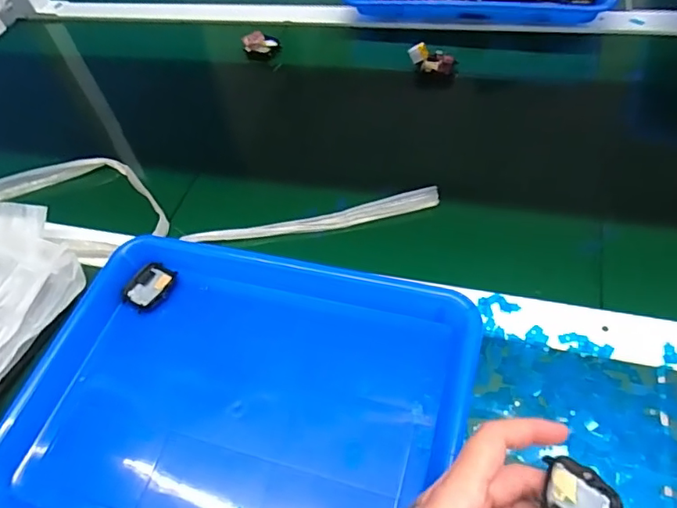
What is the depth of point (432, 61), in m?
0.611
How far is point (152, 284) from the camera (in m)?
0.470
